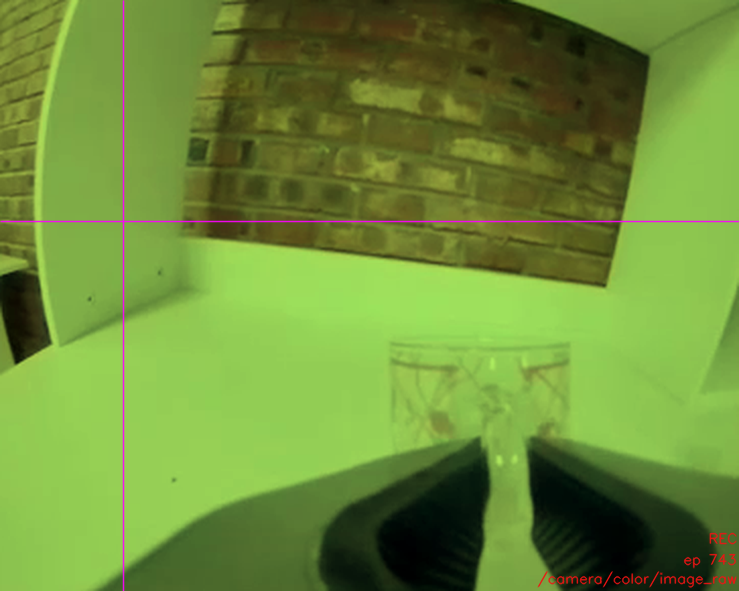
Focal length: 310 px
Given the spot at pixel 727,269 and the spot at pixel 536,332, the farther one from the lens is the spot at pixel 536,332.
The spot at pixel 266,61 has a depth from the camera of 47.2 centimetres.
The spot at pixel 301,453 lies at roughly 20.9 centimetres from the camera.
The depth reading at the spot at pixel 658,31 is 22.1 centimetres.
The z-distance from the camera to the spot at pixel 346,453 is 20.9 centimetres.
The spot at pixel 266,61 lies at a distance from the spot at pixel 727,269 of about 72.3 centimetres.
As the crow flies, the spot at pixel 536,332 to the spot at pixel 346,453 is 36.0 centimetres.
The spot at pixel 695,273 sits 21.4 centimetres from the camera.
